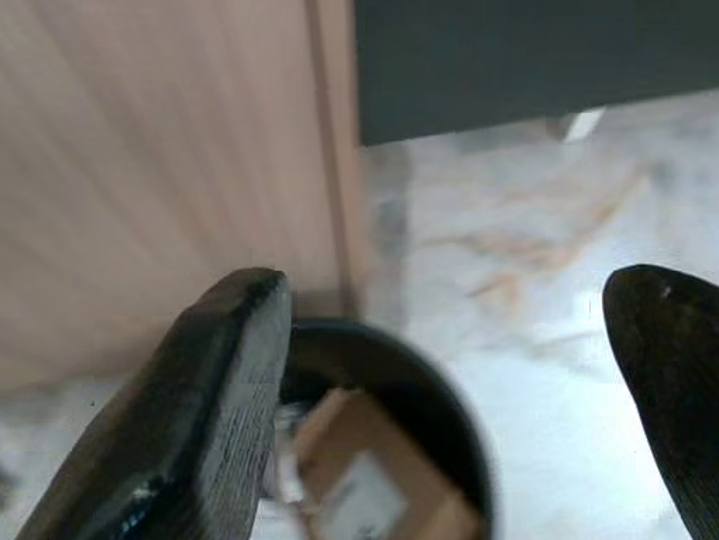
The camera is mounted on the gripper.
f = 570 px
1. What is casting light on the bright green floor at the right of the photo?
The floor isn't green; it's whitish with marble-like markings, and no light source is in view.
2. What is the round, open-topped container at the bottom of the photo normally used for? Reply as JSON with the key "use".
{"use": "holding rubbish"}
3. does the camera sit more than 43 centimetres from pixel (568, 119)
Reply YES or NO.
YES
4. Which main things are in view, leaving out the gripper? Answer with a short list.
Bin, cardboard box, wood-look panel, dark panel, marbled floor
